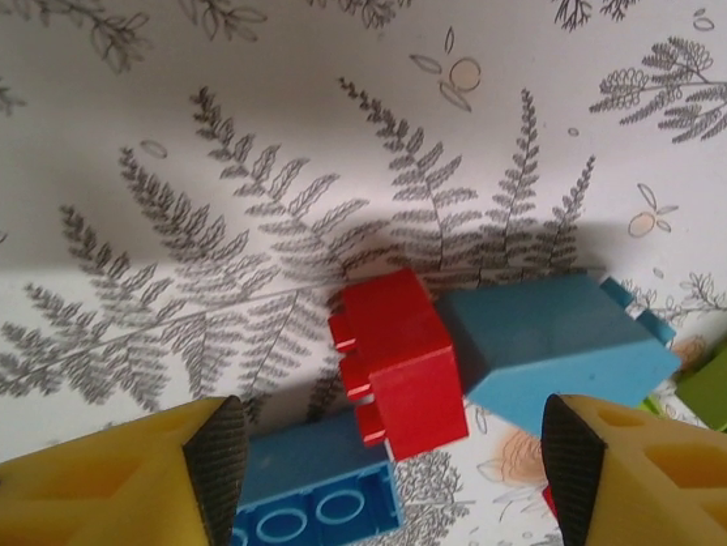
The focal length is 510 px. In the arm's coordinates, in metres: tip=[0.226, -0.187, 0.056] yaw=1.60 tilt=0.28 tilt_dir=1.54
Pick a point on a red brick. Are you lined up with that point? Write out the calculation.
Red brick: at (400, 365)
Where the gripper would land: (370, 359)
Offset right in the picture ≈ 0.005 m
Offset up in the picture ≈ 0.001 m
Picture right, in the arm's axes = (cos(yaw), sin(yaw)) = (cos(1.60), sin(1.60)) = (-0.029, 1.000)
Picture up, in the arm's axes = (-sin(yaw), cos(yaw)) = (-1.000, -0.029)
Move = offset right × picture right + offset up × picture up = 0.005 × (-0.029, 1.000) + 0.001 × (-1.000, -0.029) = (-0.001, 0.005) m
Goal = tip + move = (0.226, -0.187) + (-0.001, 0.005) = (0.225, -0.182) m
Distance to move = √((-0.001)² + 0.005²) = 0.005 m
Lined up (within 0.02 m)? 0.005 < 0.02, so yes
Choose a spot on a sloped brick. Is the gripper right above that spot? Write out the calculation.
Sloped brick: at (556, 337)
Where the gripper would land: (370, 359)
Offset right in the picture ≈ 0.047 m
Offset up in the picture ≈ -0.006 m (as if seen from straight overhead; perspective puts the point's pixel above the landing spot)
Picture right, in the arm's axes = (cos(yaw), sin(yaw)) = (cos(1.60), sin(1.60)) = (-0.029, 1.000)
Picture up, in the arm's axes = (-sin(yaw), cos(yaw)) = (-1.000, -0.029)
Move = offset right × picture right + offset up × picture up = 0.047 × (-0.029, 1.000) + (-0.006) × (-1.000, -0.029) = (0.005, 0.047) m
Goal = tip + move = (0.226, -0.187) + (0.005, 0.047) = (0.231, -0.140) m
Distance to move = √(0.005² + 0.047²) = 0.047 m
Lined up (within 0.02 m)? 0.047 ≥ 0.02, so no
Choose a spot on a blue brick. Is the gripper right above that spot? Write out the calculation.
Blue brick: at (308, 494)
Where the gripper would land: (370, 359)
Offset right in the picture ≈ -0.017 m
Offset up in the picture ≈ -0.053 m
Picture right, in the arm's axes = (cos(yaw), sin(yaw)) = (cos(1.60), sin(1.60)) = (-0.029, 1.000)
Picture up, in the arm's axes = (-sin(yaw), cos(yaw)) = (-1.000, -0.029)
Move = offset right × picture right + offset up × picture up = -0.017 × (-0.029, 1.000) + (-0.053) × (-1.000, -0.029) = (0.053, -0.015) m
Goal = tip + move = (0.226, -0.187) + (0.053, -0.015) = (0.279, -0.202) m
Distance to move = √(0.053² + (-0.015)²) = 0.055 m
Lined up (within 0.02 m)? 0.055 ≥ 0.02, so no
